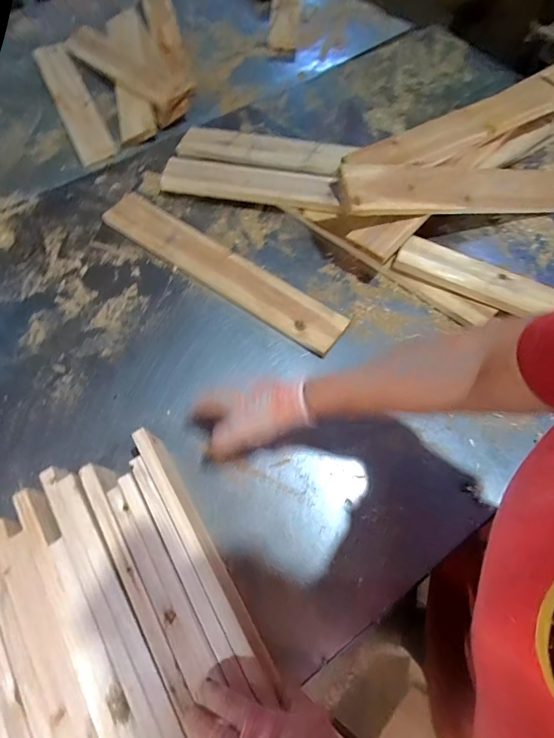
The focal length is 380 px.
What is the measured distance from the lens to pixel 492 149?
0.82 m

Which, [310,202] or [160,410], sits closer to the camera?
[160,410]

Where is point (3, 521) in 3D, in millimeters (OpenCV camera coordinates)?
(-345, 193, 477)

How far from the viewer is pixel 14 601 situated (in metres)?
0.44

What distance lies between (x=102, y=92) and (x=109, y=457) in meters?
1.01

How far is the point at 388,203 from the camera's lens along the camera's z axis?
659 mm

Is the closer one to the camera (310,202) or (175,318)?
(175,318)

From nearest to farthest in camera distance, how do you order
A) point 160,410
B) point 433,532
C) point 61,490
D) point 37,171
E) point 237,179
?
point 61,490, point 433,532, point 160,410, point 237,179, point 37,171

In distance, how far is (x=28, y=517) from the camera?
0.48 meters

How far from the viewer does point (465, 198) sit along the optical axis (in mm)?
712

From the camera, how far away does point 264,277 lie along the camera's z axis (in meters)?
0.71

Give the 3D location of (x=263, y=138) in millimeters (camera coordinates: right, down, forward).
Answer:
(-32, -528, 865)

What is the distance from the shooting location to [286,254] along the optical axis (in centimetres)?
76.9

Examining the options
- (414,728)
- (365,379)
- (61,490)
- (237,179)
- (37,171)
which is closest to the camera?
(365,379)

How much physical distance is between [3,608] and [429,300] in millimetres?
771

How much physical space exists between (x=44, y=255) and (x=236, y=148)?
18.78 inches

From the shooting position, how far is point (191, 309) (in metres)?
0.69

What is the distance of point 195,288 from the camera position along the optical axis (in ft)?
2.38

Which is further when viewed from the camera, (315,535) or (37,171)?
(37,171)

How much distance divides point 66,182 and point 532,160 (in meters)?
1.10

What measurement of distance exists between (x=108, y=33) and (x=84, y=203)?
26.47 inches

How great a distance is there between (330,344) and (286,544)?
0.33 metres

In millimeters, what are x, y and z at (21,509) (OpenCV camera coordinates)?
(-329, 181, 487)
